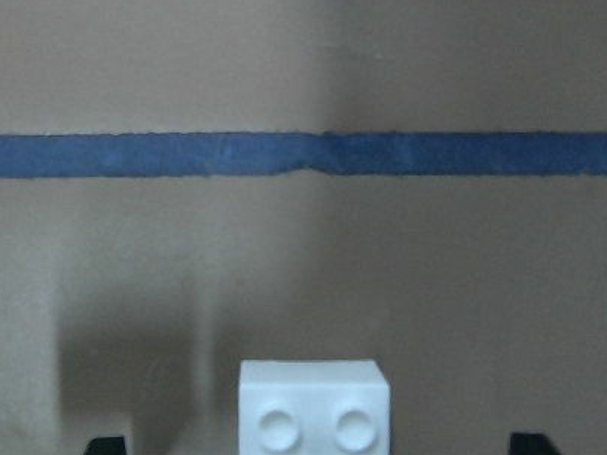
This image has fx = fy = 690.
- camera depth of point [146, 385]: 6.6 inches
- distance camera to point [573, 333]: 6.9 inches
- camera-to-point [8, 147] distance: 6.3 inches
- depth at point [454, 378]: 6.8 inches
